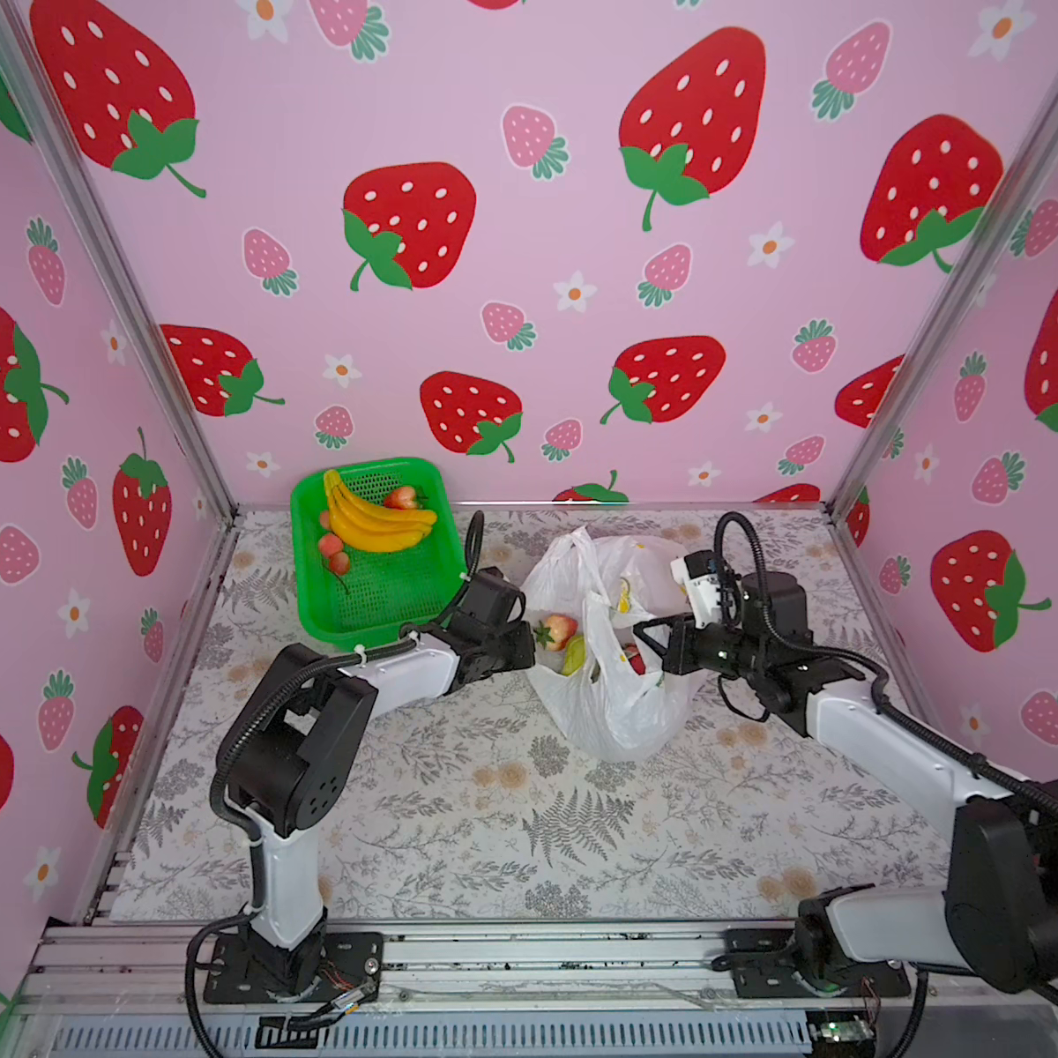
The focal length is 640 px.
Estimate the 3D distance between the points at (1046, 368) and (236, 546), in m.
1.252
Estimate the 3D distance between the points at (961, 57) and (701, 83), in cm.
29.6
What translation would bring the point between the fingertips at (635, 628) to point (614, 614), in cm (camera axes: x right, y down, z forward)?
-2.2, -1.7, 3.3
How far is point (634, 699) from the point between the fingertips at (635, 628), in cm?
9.5
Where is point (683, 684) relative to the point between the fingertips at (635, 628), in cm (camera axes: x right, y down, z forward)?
6.6, 7.6, 0.3
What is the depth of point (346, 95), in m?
0.763
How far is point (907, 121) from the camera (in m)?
0.789
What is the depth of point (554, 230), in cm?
88.6
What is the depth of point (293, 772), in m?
0.504
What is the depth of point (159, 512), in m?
1.055
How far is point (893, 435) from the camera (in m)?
1.118
